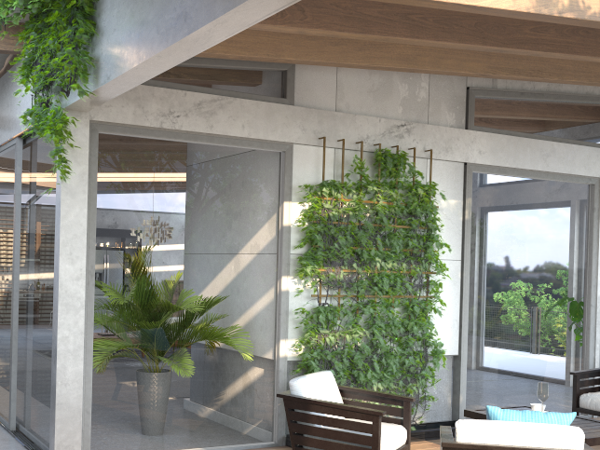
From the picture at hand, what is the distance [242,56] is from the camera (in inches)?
256

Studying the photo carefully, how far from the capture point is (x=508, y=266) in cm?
862

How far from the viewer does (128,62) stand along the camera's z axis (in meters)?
4.96

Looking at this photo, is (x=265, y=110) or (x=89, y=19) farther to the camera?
(x=265, y=110)

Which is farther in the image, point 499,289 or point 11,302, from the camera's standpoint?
point 499,289

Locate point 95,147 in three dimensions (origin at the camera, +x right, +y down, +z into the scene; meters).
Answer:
(-1.58, -0.60, 6.36)

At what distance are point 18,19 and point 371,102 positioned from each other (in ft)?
10.6

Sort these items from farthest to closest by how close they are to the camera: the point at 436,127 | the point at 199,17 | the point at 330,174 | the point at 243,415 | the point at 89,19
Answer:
the point at 436,127
the point at 330,174
the point at 243,415
the point at 89,19
the point at 199,17

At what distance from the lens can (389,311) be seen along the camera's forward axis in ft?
25.0

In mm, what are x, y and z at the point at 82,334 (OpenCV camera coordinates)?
(-1667, 841, 6234)

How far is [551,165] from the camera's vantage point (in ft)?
29.2

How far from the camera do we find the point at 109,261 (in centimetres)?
642

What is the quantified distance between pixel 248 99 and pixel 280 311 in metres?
1.84

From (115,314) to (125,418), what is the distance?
0.84 metres

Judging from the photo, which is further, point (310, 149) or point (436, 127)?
point (436, 127)

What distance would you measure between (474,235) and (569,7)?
9.90 ft

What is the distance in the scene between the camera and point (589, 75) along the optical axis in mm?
8480

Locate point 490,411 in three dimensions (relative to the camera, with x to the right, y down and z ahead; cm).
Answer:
(107, 105, 464)

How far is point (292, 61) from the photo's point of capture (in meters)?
6.79

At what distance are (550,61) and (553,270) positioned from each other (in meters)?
2.23

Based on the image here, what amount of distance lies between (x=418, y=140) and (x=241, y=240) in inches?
82.8

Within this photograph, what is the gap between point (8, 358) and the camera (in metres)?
7.64

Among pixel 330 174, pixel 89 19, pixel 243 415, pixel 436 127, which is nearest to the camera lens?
pixel 89 19
